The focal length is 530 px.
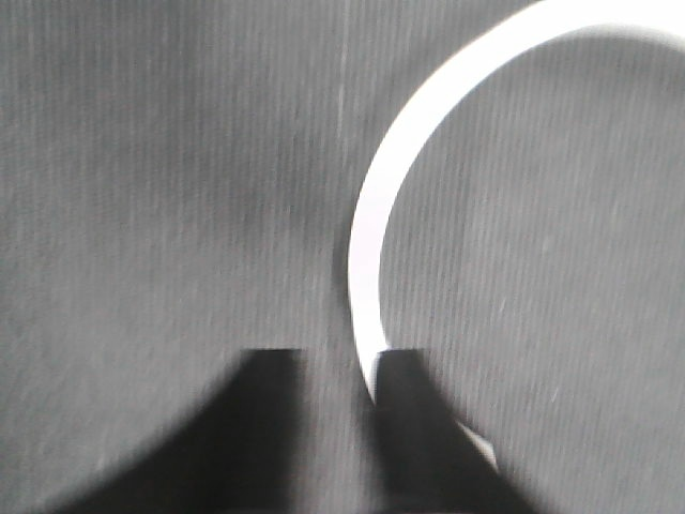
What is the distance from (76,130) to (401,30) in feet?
0.342

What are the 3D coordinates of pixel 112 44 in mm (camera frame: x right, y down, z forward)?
(-65, -57, 160)

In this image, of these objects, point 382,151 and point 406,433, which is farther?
point 382,151

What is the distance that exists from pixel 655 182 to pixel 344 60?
0.108 m

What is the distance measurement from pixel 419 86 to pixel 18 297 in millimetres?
145

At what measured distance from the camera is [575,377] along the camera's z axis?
0.184m

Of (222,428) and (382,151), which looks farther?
(382,151)

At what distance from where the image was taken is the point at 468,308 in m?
0.178

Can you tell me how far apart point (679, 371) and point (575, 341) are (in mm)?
39

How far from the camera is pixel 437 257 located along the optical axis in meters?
0.174

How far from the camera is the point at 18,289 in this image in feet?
0.565

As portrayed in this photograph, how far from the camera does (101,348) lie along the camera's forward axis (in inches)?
6.94

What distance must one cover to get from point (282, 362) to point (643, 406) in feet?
0.494

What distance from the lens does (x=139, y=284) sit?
17.3cm

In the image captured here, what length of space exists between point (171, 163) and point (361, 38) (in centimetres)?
7.0

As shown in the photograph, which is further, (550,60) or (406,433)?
(550,60)

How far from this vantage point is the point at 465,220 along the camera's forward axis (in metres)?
0.173

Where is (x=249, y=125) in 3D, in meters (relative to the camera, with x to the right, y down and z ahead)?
(-0.025, -0.034, 0.165)

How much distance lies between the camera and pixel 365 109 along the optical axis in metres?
0.165

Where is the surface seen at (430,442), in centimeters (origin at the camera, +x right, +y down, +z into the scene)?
(1.4, 2.9, 7.5)

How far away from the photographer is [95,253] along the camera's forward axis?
0.171m
